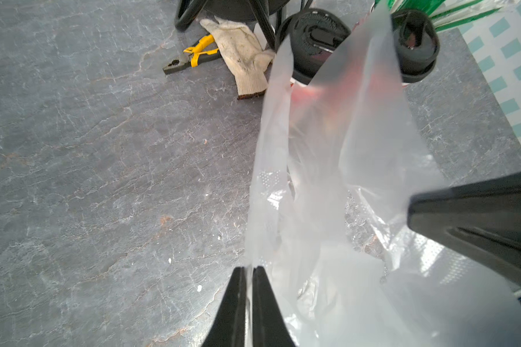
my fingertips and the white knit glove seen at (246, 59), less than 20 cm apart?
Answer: no
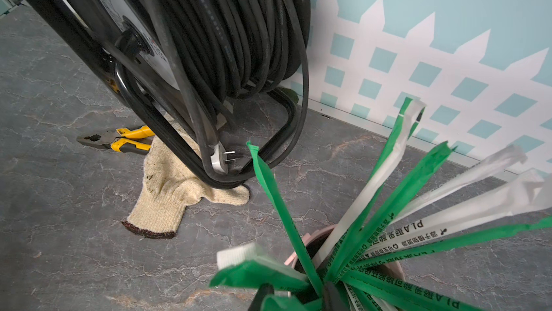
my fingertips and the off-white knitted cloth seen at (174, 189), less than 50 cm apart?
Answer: yes
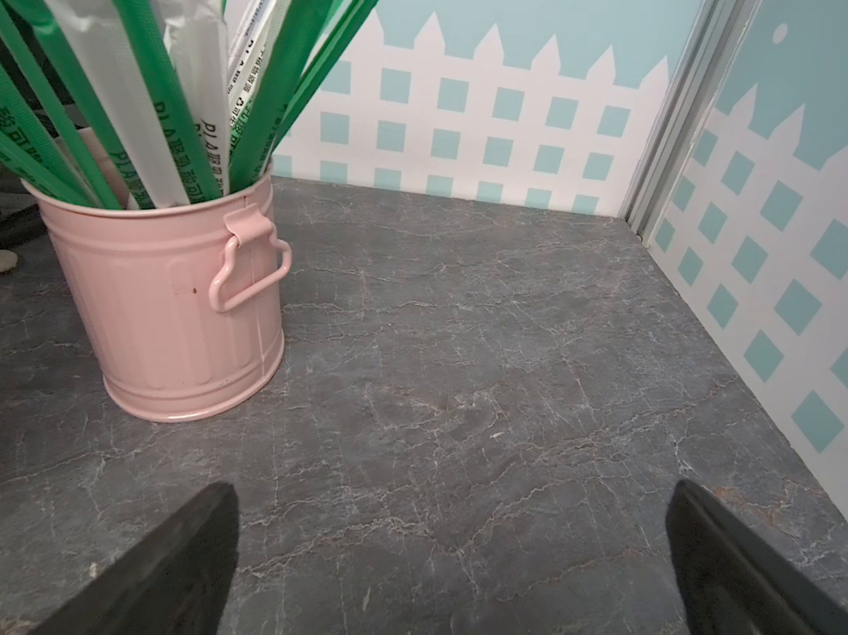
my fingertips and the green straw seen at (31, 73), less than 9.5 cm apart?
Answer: no
